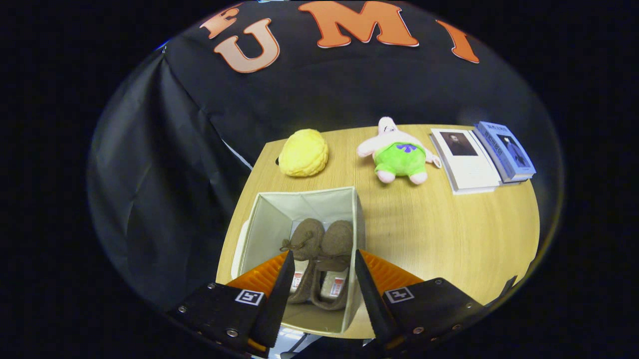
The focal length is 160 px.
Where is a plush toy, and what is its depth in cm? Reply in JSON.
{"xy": [398, 151], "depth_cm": 34.4}
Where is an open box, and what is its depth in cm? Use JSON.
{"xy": [279, 212], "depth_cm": 35.5}
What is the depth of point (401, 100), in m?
0.498
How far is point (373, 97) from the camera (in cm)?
52.0
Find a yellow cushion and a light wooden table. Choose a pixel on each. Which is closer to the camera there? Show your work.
Yellow cushion: at (304, 152), depth: about 44.5 cm
Light wooden table: at (449, 234), depth: about 28.8 cm
Compare the depths: 28.8 < 44.5
Closer to the camera: light wooden table
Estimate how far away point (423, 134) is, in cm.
49.6
